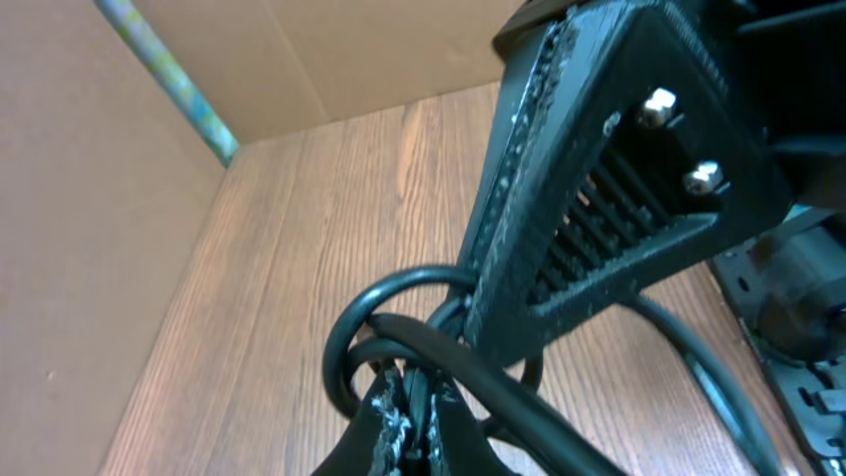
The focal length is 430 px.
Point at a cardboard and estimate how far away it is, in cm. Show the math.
Location: (110, 167)
Endpoints: (111, 29), (111, 438)
Size in pixels = 438 − 29 = 409 px
Real size ≈ 59.3 cm
Depth = focal length × real size / size in pixels = 430 × 59.3 / 409 = 62.3 cm
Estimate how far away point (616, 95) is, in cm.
8.1
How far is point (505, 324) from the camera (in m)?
0.10
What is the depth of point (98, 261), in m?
0.57
